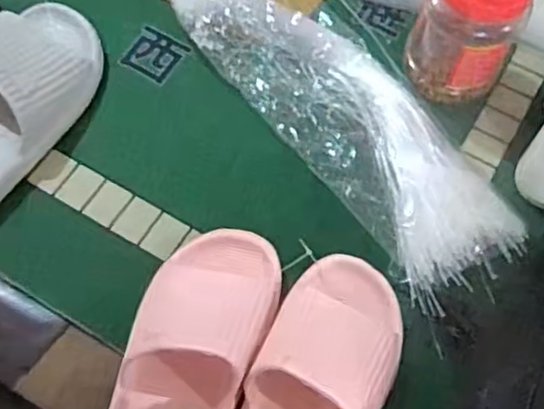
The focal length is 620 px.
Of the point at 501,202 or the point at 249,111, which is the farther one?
the point at 249,111

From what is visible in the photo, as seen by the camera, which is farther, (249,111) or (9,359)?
(249,111)

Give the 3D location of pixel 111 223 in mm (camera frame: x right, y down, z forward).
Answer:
(-144, 19, 562)

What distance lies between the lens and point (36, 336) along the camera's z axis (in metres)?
0.516

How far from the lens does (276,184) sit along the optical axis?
23.07 inches

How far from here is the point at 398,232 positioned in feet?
1.754

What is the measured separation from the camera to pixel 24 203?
22.33 inches

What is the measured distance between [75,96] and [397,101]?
306 millimetres

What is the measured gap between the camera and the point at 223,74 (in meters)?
0.630

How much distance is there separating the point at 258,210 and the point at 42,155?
0.668 feet

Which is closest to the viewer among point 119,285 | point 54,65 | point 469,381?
point 469,381

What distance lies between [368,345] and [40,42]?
0.410m

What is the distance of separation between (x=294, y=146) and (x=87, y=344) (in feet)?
0.859

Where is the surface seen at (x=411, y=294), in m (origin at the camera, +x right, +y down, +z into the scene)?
(0.119, 0.077, 0.513)

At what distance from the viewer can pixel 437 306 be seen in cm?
51.1

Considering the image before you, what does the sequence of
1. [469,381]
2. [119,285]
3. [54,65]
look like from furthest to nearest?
[54,65] → [119,285] → [469,381]

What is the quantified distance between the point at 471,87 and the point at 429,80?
0.136 ft

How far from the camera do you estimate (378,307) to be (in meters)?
0.499

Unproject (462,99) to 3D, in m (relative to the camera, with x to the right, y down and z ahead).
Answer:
(0.189, -0.103, 0.618)

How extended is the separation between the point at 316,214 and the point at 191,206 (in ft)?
0.377

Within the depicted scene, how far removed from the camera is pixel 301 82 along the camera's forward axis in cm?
62.8

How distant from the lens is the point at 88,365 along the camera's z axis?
0.504 meters

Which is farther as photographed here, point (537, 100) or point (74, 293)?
point (537, 100)
